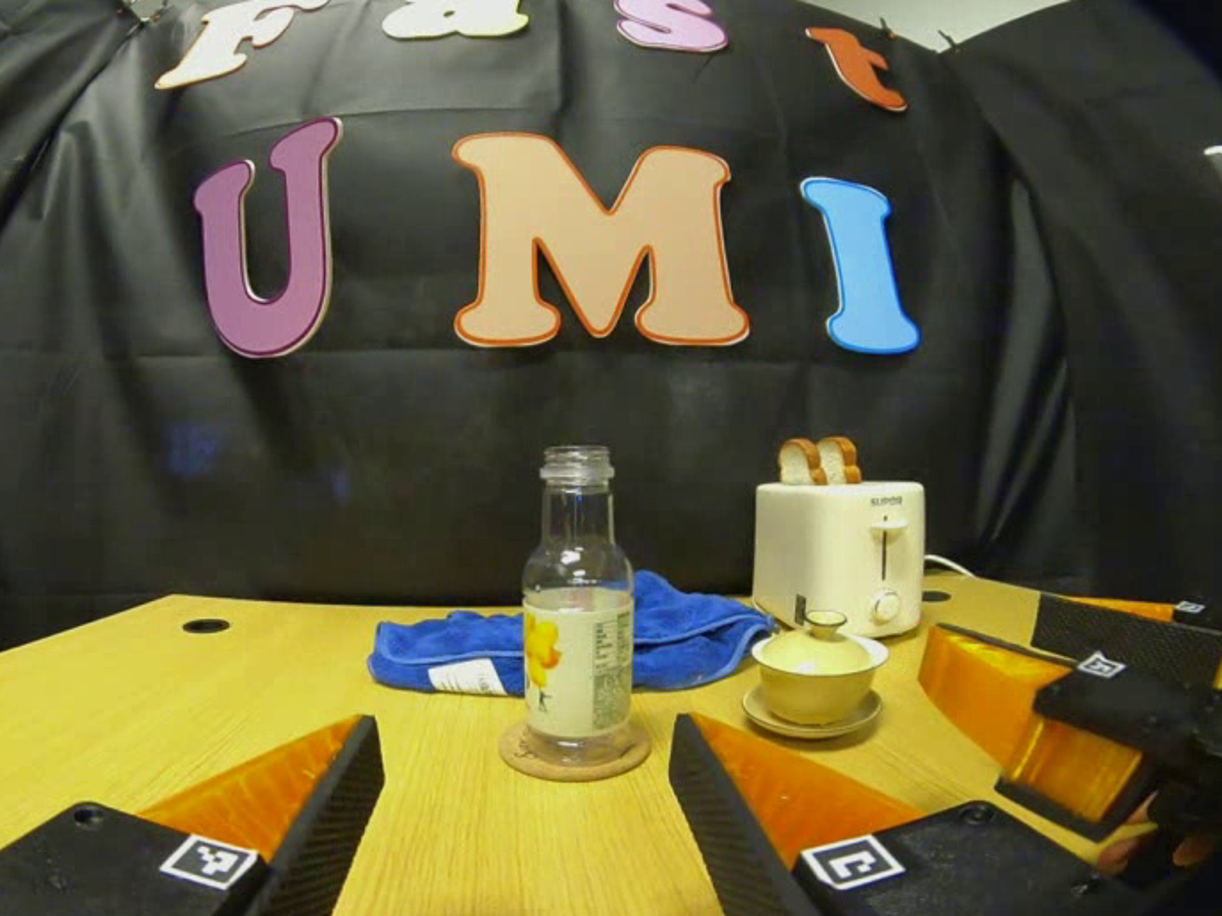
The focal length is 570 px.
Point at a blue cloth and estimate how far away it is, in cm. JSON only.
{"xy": [699, 630], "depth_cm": 43.2}
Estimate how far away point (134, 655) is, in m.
0.415
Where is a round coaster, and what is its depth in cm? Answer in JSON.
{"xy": [518, 755], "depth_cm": 29.6}
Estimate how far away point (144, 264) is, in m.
0.592
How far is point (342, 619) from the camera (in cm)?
59.1
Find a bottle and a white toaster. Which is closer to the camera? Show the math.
Bottle: pixel (573, 571), depth ~ 27.5 cm
White toaster: pixel (842, 532), depth ~ 43.0 cm
Compare the depths: 27.5 < 43.0
Answer: bottle
